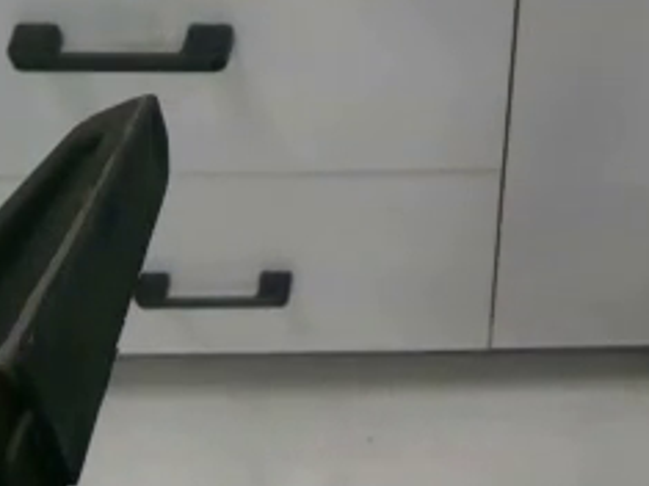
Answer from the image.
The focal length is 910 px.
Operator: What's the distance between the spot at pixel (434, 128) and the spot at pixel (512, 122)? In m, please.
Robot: Approximately 0.042 m
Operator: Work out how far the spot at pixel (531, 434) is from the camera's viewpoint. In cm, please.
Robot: Approximately 76.2 cm
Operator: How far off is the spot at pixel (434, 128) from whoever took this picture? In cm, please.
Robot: Approximately 48.9 cm
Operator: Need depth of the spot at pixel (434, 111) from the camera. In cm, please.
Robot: Approximately 47.8 cm
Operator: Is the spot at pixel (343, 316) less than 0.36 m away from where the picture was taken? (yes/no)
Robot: No
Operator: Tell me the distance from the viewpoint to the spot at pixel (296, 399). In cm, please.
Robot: Approximately 79.9 cm
